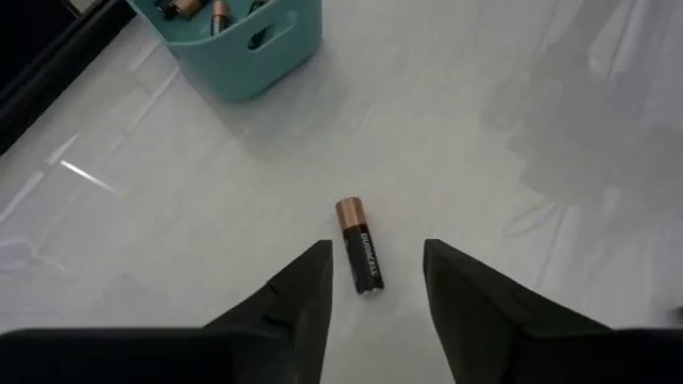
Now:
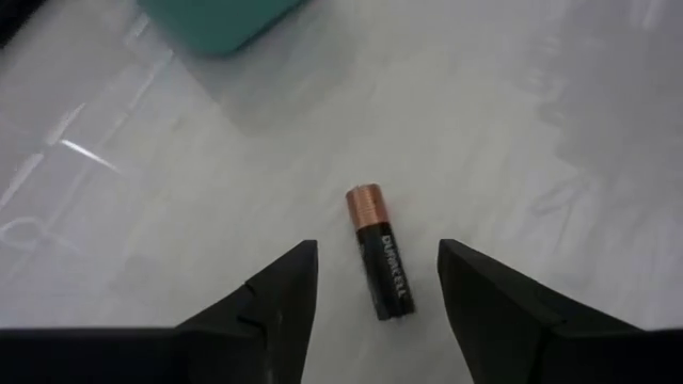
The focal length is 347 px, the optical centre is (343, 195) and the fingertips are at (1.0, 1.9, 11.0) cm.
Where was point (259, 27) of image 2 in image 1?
[272, 80]
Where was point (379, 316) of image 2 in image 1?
[358, 291]
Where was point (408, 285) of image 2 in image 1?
[379, 268]
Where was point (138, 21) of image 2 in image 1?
[170, 72]
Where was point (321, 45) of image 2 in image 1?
[322, 93]
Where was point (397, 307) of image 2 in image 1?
[370, 284]
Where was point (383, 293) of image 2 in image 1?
[361, 274]
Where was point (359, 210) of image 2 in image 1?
[345, 216]
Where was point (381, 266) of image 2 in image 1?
[360, 254]
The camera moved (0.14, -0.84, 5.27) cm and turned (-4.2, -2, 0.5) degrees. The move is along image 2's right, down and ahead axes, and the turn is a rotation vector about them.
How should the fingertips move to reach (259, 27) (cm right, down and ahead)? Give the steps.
In image 1: (272, 80)
Lens distortion: small
Without the rotation = (272, 80) rotated by (4.2, 2, -0.5) degrees = (282, 52)
Shift in y = 52 - 27 = 25 px
Pixels from centre = 52 - 195 = -143 px
Depth = (focal length * move down - pixels from centre * move ahead) / shift = (347 * (-0.84) - (-143) * 5.27) / 25 = (-291.48 - (-753.61)) / 25 = 462.13 / 25 = 18.5 cm
Right of the camera = (x - centre x) * depth / focal length = (259 - 343) * 18.5 / 347 = -4.5 cm
Down from the camera = (y - centre y) * depth / focal length = (27 - 195) * 18.5 / 347 = -9.0 cm
Offset = (right, down, depth) - fingertips = (-4.5, -9.0, 18.5) - (1.0, 1.9, 11.0) = (-5.5, -10.9, 7.5) cm
Would the fingertips close on that exact spot? no
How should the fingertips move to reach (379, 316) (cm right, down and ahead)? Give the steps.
In image 1: (358, 291)
Lens distortion: small
Without the rotation = (358, 291) rotated by (4.2, 2, -0.5) degrees = (371, 264)
Shift in y = 264 - 316 = -52 px
Pixels from centre = 264 - 195 = 69 px
Depth = (focal length * move down - pixels from centre * move ahead) / shift = (347 * (-0.84) - 69 * 5.27) / (-52) = (-291.48 - 363.63) / (-52) = -655.11 / (-52) = 12.6 cm
Right of the camera = (x - centre x) * depth / focal length = (379 - 343) * 12.6 / 347 = 1.3 cm
Down from the camera = (y - centre y) * depth / focal length = (316 - 195) * 12.6 / 347 = 4.4 cm
Offset = (right, down, depth) - fingertips = (1.3, 4.4, 12.6) - (1.0, 1.9, 11.0) = (0.3, 2.5, 1.6) cm
Would the fingertips close on that exact spot? no
